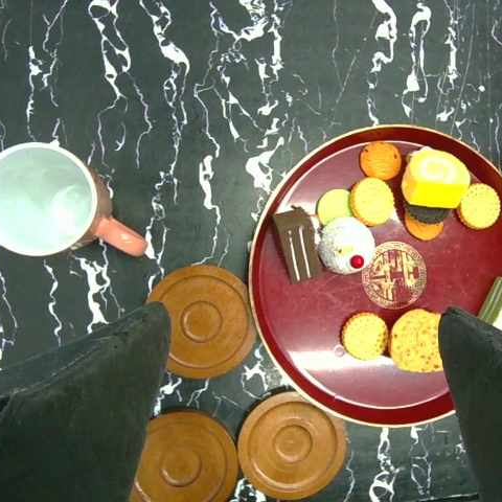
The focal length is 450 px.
Prompt: After a quarter turn clockwise of the image, which of the chocolate slice at (294, 229) or the biscuit at (365, 329) lies closer to the right edge?
Options: the biscuit | the chocolate slice
Response: the chocolate slice

Prompt: Would the biscuit at (365, 329) be on the left or right hand side of a person looking over the camera's shoulder?
Options: right | left
Response: right

Prompt: Excluding the object nearer the left edge of the view, which one remains, the chocolate slice at (294, 229) or the pinkish cup at (45, 201)?
Options: the pinkish cup | the chocolate slice
Response: the chocolate slice

Prompt: If we want the chocolate slice at (294, 229) and the pinkish cup at (45, 201) less likely to touch, which way should the pinkish cup at (45, 201) be nudged sideways in the picture, right or left?
Options: left | right
Response: left

Prompt: With x growing to the right, is centre_x minus the red tray at (384, 396)'s x less than zero?
Options: no | yes
Response: yes

Prompt: Is the red tray at (384, 396) most distant from the left or right edge of the photo?
Options: right | left
Response: left

